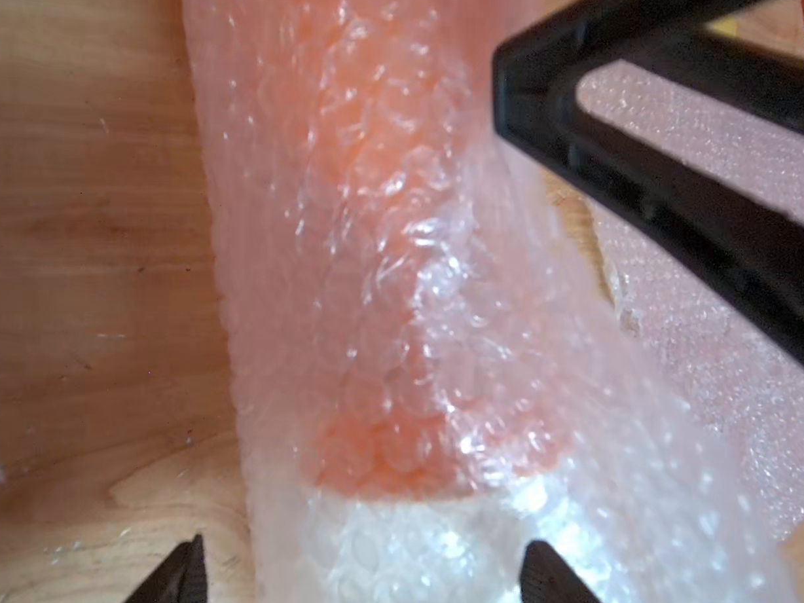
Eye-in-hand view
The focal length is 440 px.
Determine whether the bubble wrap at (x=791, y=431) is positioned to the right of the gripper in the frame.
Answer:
Yes
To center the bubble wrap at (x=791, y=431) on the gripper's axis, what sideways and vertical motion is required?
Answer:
332 mm to the right and 140 mm down
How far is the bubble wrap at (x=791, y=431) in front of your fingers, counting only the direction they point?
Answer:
~202 mm
